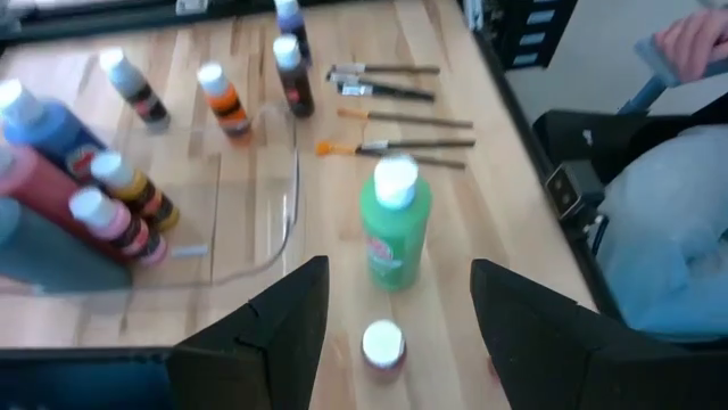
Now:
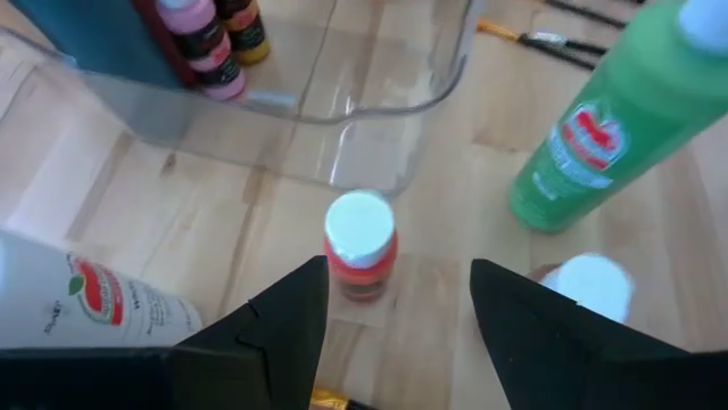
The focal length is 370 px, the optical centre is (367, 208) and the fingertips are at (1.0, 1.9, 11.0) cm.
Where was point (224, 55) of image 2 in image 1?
[145, 236]
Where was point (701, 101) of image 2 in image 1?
[403, 227]
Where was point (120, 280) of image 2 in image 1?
out of view
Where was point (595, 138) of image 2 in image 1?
[376, 247]
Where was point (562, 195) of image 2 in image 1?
[386, 272]
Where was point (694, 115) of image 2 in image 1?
[406, 231]
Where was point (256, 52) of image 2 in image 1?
[169, 219]
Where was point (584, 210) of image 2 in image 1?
[408, 273]
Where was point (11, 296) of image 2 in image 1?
out of view
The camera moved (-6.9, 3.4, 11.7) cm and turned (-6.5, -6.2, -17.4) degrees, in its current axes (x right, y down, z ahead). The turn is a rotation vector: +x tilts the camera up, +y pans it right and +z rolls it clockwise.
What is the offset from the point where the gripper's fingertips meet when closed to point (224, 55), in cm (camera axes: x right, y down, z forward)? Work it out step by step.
In image 1: (145, 236)
Lens distortion: small
Without the rotation = (145, 236) rotated by (6.5, 6.2, 17.4) degrees = (202, 136)
Parallax in y = 136 − 55 = 81 px
Pixels from centre = 136 − 208 = -72 px
Depth = (focal length × move down − pixels from centre × move ahead) / parallax = (370 × 3.4 − (-72) × 11.7) / 81 = (1258 − (-842.4)) / 81 = 2100.4 / 81 = 25.9 cm
Right of the camera = (x − centre x) × depth / focal length = (224 − 367) × 25.9 / 370 = -10.0 cm
Down from the camera = (y − centre y) × depth / focal length = (55 − 208) × 25.9 / 370 = -10.7 cm
Offset = (right, down, depth) − fingertips = (-10.0, -10.7, 25.9) − (1.0, 1.9, 11.0) = (-11.0, -12.6, 14.9) cm
Between the fingers? no
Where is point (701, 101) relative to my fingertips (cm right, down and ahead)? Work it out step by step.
In image 1: (403, 227)
Lens distortion: small
Without the rotation = (403, 227) rotated by (6.5, 6.2, 17.4) degrees = (442, 202)
Parallax in x = 442 − 701 = -259 px
Pixels from centre = 442 − 367 = 75 px
Depth = (focal length × move right − pixels from centre × move ahead) / parallax = (370 × (-6.9) − 75 × 11.7) / (-259) = (-2553 − 877.5) / (-259) = -3430.5 / (-259) = 13.2 cm
Right of the camera ≈ 12.1 cm
Down from the camera ≈ -3.9 cm
Offset = (right, down, depth) − fingertips = (12.1, -3.9, 13.2) − (1.0, 1.9, 11.0) = (11.1, -5.8, 2.2) cm
Between the fingers? no
